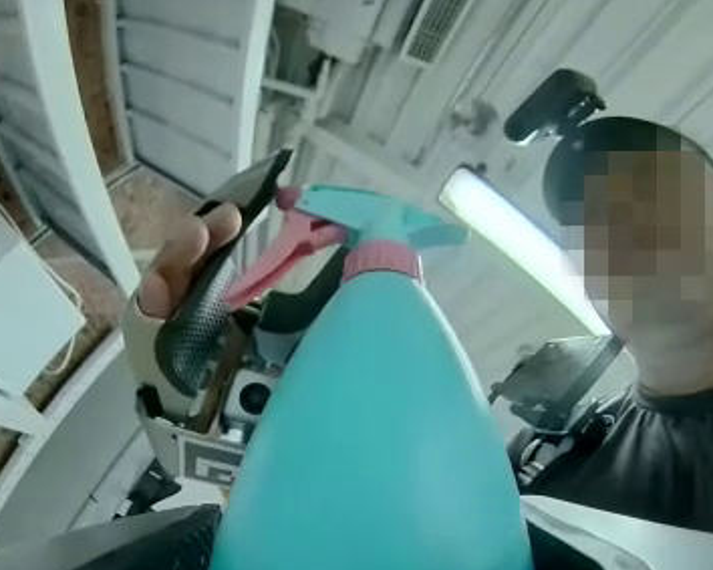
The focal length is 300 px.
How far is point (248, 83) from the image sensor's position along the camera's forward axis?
2.202 ft

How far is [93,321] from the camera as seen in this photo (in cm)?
135.2

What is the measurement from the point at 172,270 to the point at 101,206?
21.95 inches

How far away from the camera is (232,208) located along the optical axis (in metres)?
0.138

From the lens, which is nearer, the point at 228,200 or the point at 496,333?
the point at 228,200

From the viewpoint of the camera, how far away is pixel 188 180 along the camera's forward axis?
1.042 metres

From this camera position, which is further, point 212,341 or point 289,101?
point 289,101

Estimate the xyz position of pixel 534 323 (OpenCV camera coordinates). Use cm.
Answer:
(121.7, 22.2, 191.5)

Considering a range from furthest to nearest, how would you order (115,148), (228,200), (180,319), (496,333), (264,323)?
(496,333) → (115,148) → (264,323) → (228,200) → (180,319)

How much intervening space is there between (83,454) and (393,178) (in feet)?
7.033

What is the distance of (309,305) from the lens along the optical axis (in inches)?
7.12

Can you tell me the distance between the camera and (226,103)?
29.66 inches

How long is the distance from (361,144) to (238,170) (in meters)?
1.012

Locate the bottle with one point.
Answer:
(371, 524)

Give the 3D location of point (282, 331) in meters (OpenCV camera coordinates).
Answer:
(-0.044, 0.027, 0.178)

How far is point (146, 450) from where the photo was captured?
1380 millimetres

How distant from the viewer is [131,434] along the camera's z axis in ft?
3.978

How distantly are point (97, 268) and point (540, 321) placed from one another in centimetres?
231.6
